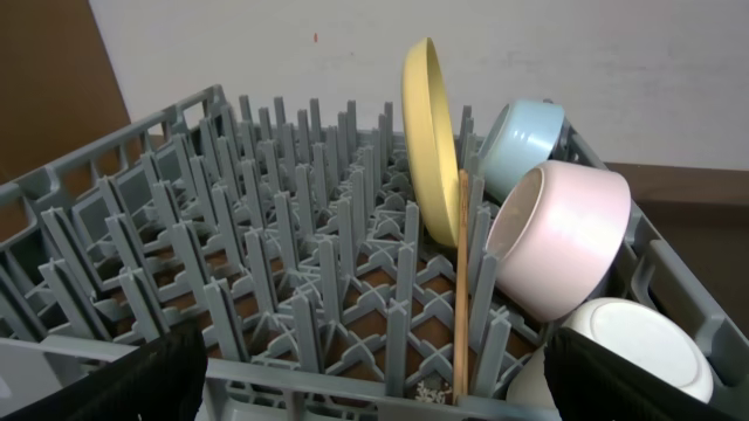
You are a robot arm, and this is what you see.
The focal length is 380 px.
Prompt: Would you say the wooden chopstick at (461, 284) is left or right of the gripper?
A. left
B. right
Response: B

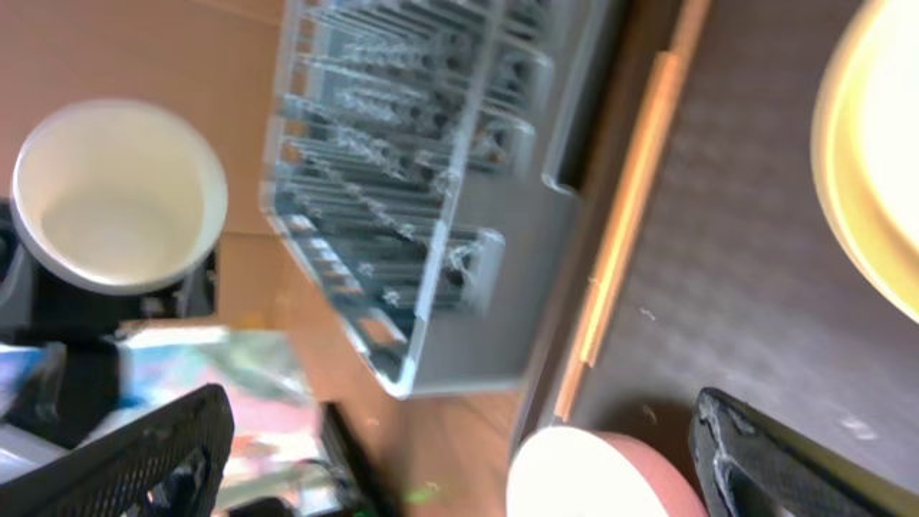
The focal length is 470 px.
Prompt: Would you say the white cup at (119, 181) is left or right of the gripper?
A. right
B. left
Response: B

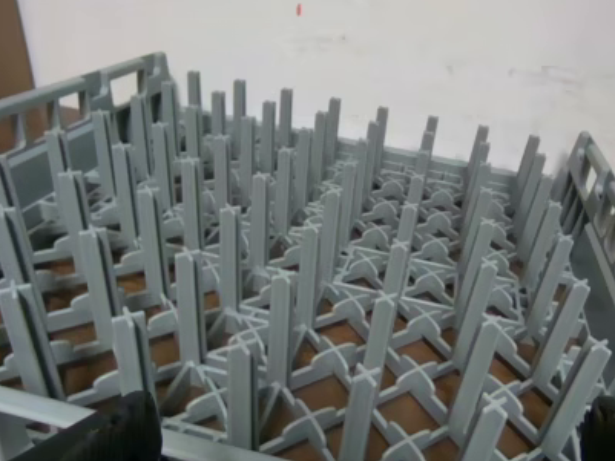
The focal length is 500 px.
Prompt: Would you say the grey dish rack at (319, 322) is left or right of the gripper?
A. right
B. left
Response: B

